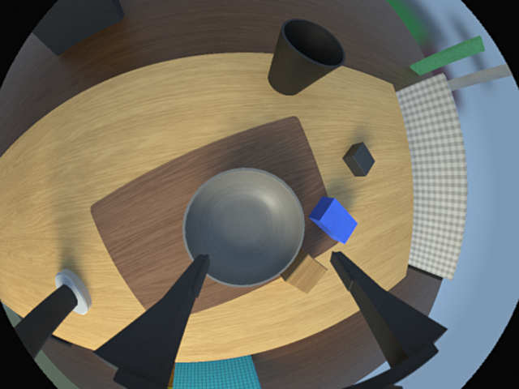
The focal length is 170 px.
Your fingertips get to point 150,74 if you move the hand 16.7 cm left, 19.4 cm up and 12.8 cm forward.
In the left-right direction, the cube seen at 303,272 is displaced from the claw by 4.9 cm right.
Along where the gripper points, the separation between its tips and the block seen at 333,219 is 11.2 cm.
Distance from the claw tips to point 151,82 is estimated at 27.3 cm.
